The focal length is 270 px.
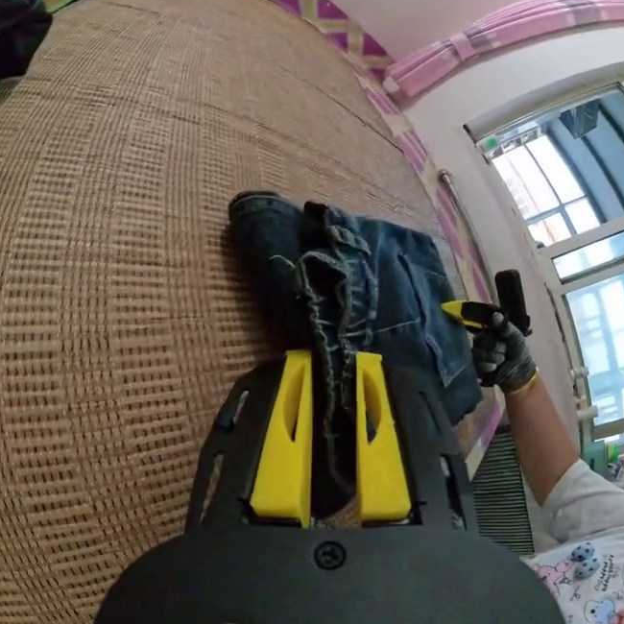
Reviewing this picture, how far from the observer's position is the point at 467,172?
1207 mm

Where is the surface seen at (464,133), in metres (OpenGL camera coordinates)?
(0.811, 1.036, -1.199)

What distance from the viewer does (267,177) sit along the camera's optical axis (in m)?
0.223

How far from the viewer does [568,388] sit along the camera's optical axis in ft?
2.930

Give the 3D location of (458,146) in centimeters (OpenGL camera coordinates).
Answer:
(77.8, 95.5, -122.9)

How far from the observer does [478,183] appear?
117.1 cm

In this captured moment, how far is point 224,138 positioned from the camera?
7.95 inches

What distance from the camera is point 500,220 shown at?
1.109 m

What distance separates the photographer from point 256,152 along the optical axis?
0.226 meters

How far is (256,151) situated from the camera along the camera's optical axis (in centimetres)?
22.7

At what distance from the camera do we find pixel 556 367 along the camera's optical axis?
94.8 cm
